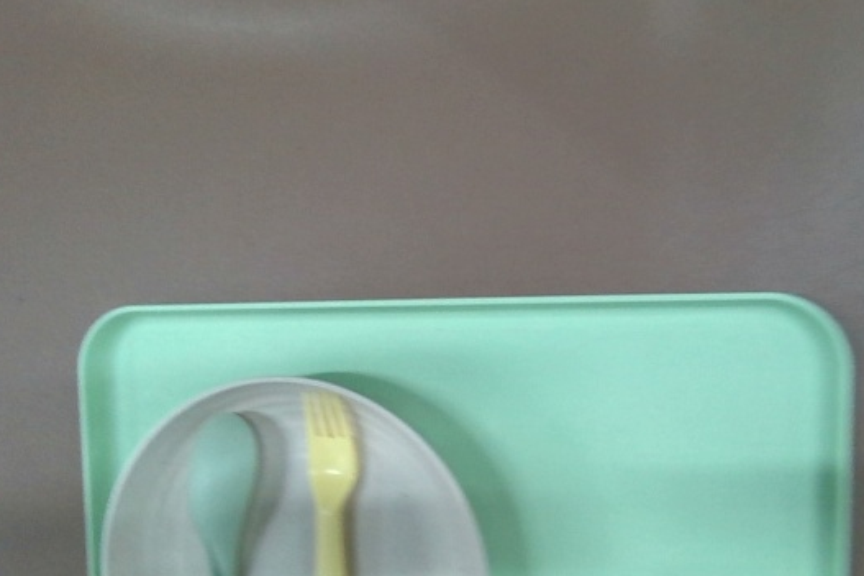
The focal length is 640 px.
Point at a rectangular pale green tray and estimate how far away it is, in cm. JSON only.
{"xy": [638, 438], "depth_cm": 29.6}
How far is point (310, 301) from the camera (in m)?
0.321
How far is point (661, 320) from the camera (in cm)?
29.1
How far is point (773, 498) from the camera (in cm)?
28.8
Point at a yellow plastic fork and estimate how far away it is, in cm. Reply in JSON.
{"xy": [328, 424], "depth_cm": 30.9}
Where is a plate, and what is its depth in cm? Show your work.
Location: (420, 562)
Edge pixels: (102, 572), (485, 565)
Size in the image = √((485 − 102)² + (572 − 565)²) = 383 px
Actual size ≈ 19.1 cm
Distance from the camera = focal length × actual size ÷ size in the image = 640 × 19.1 ÷ 383 = 31.9 cm
